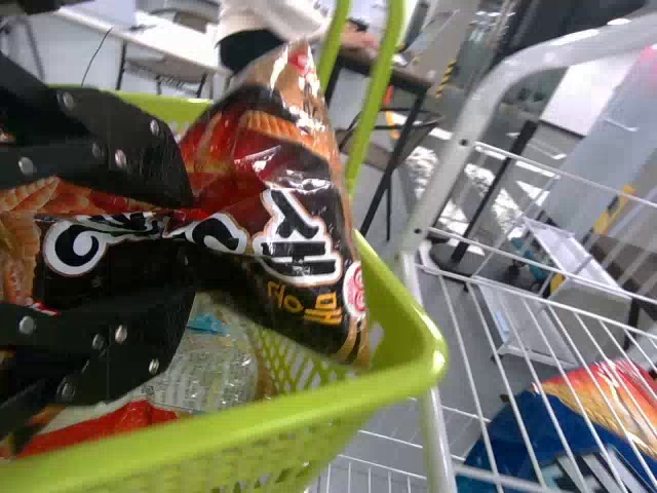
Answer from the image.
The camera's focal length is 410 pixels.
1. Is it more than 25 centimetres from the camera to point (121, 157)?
No.
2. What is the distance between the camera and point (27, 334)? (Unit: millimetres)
Roughly 94 millimetres.
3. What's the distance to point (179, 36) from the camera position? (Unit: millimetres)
Roughly 1598 millimetres.
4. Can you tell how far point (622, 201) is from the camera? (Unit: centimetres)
Roughly 179 centimetres.
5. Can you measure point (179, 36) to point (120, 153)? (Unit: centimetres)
Roughly 177 centimetres.
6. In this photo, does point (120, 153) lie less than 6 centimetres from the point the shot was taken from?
No.
